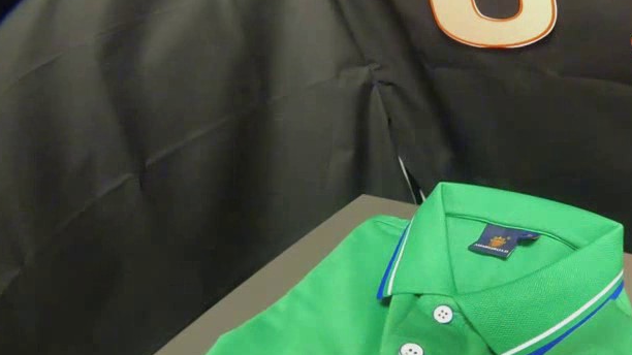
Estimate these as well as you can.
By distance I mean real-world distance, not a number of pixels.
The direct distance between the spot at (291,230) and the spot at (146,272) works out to 40.9 cm.
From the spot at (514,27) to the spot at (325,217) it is 75.6 cm.
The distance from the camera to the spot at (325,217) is 93.5 cm.
